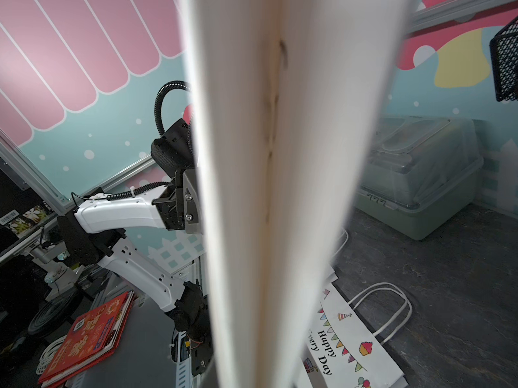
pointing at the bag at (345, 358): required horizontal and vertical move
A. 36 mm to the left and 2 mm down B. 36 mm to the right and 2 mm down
B. 36 mm to the right and 2 mm down
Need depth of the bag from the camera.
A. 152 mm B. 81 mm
B. 81 mm
